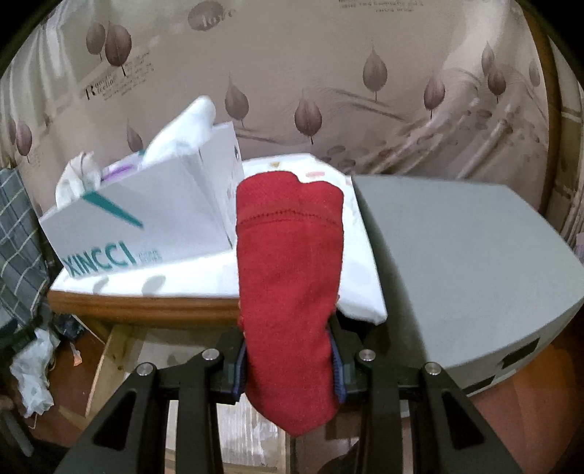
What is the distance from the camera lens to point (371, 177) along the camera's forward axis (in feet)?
1.392

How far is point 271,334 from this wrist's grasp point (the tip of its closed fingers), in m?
0.047

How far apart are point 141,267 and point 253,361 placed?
0.221 m

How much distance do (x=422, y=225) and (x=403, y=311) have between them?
0.490 ft

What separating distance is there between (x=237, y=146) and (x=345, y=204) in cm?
20.8

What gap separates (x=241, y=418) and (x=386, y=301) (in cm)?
27.7

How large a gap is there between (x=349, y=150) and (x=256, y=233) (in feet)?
1.517

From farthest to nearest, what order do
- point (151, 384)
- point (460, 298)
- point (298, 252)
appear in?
point (460, 298) → point (298, 252) → point (151, 384)

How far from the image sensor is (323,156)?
48.4 cm

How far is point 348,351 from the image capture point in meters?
0.081

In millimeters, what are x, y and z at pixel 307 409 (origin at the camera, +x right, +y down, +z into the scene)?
(8, 66, 78)

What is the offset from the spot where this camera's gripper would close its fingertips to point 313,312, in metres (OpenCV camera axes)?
(0.009, -0.012, -0.041)

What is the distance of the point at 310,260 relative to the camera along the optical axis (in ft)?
0.295

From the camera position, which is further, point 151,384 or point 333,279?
point 333,279

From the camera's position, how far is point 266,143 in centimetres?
47.0

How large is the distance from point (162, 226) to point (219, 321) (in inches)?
4.37

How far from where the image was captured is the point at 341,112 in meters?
0.391

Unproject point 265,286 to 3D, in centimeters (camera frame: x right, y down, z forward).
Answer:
(-0.9, 1.3, 8.7)

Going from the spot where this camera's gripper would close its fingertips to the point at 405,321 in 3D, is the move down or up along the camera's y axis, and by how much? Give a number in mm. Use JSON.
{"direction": "down", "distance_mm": 32}

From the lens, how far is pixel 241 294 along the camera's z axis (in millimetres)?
91

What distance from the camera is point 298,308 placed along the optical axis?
85 mm

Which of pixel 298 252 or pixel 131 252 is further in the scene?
pixel 131 252

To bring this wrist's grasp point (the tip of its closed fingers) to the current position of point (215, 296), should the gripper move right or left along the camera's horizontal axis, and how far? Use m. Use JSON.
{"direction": "left", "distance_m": 0.063}

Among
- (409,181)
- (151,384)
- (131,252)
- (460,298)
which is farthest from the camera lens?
(409,181)

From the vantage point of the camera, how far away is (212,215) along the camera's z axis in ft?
0.675

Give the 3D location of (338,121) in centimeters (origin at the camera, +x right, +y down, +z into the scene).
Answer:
(10.7, -27.5, 40.8)

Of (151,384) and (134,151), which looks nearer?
(151,384)
